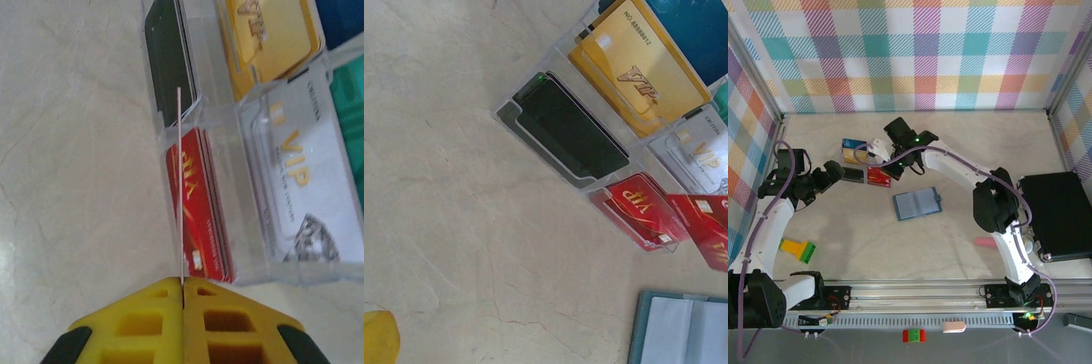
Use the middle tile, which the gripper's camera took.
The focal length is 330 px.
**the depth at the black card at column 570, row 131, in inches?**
Maybe 9.4 in.

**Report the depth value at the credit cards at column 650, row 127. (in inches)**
About 9.8 in.

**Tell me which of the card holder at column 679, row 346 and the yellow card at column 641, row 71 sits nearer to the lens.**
The nearer one is the yellow card.

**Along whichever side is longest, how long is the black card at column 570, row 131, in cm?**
My estimate is 9.1 cm.

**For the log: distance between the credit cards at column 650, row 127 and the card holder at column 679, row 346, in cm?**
Roughly 22.9 cm.

